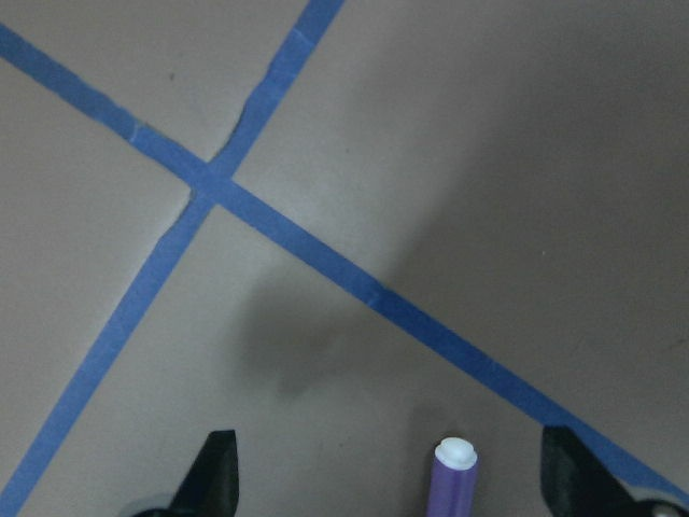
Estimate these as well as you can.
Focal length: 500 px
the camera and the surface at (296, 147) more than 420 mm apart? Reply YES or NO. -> NO.
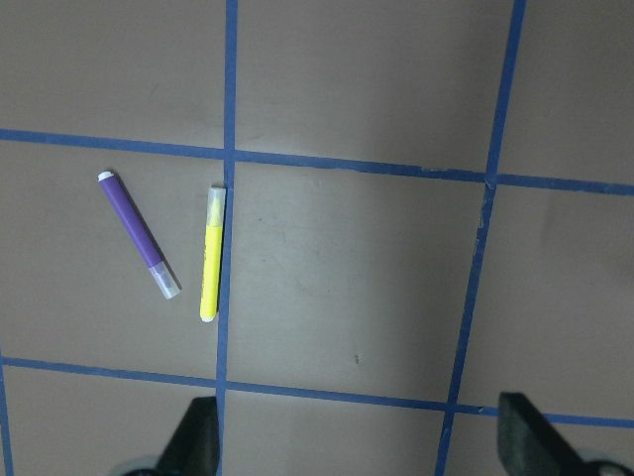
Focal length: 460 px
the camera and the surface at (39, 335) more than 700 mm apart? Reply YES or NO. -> NO.
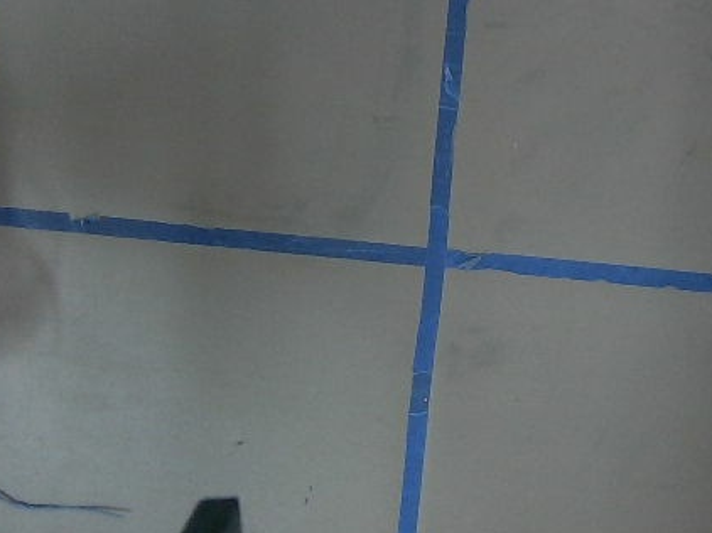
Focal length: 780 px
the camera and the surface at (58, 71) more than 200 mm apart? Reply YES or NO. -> YES.
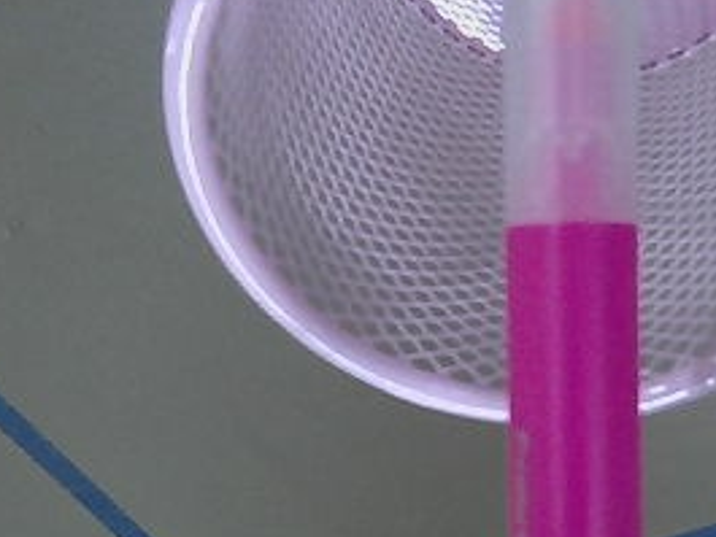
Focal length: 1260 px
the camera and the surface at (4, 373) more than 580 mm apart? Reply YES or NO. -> NO.
